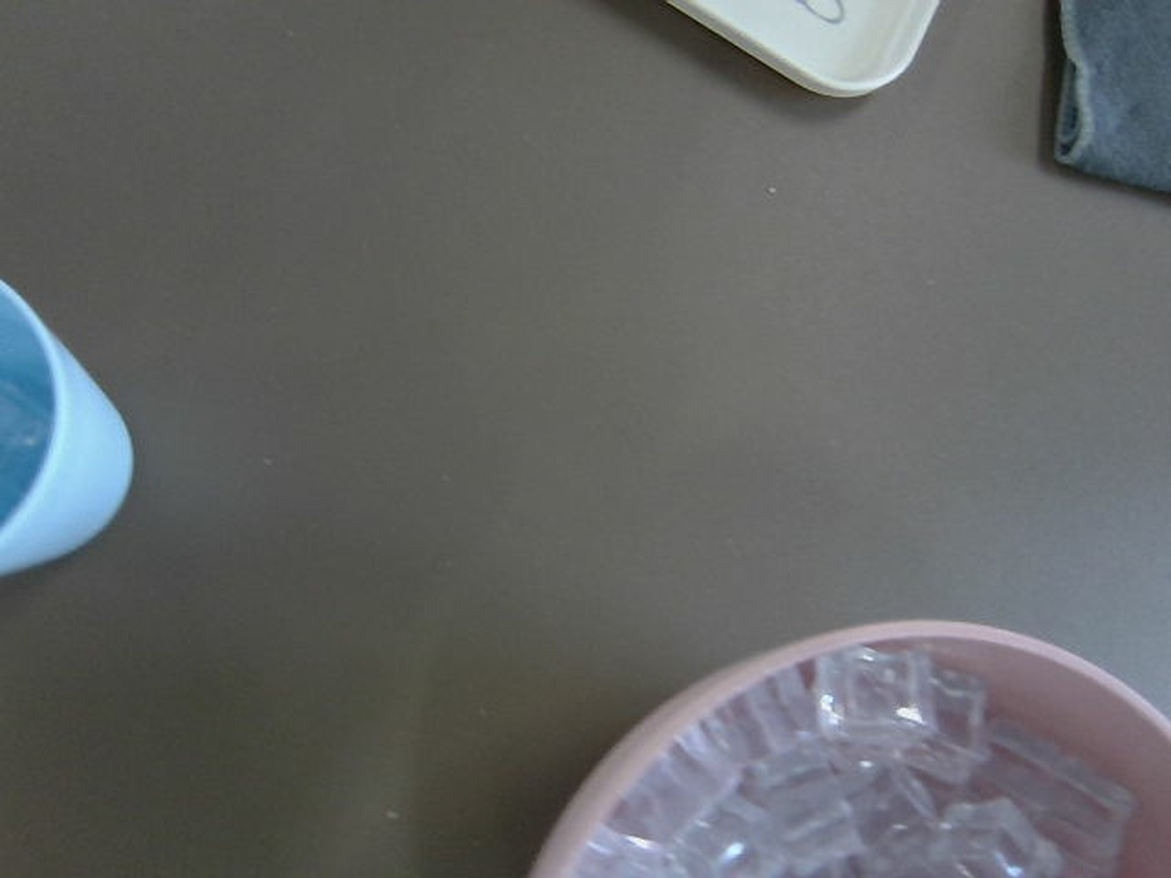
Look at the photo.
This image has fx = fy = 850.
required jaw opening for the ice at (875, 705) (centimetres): 3.2
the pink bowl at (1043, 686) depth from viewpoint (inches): 8.5
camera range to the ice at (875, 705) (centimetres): 21.8
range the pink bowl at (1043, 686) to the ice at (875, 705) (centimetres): 4.3
